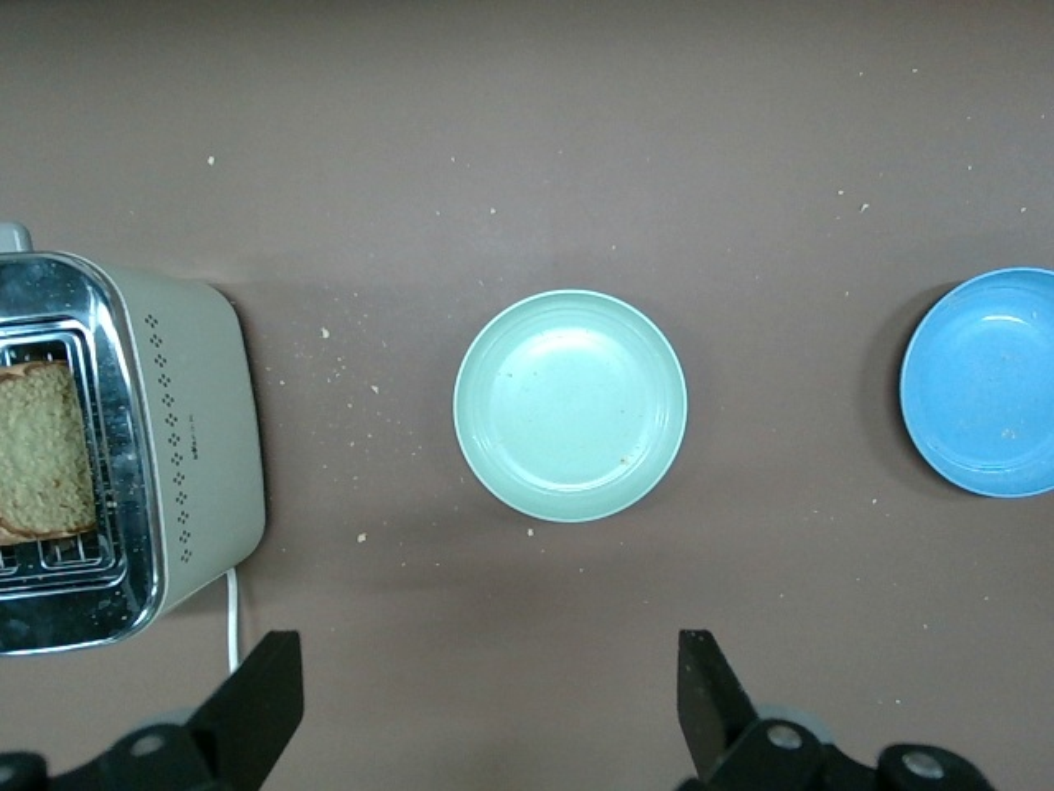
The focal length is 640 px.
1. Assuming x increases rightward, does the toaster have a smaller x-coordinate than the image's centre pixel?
Yes.
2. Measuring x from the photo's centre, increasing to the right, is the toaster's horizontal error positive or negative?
Negative.
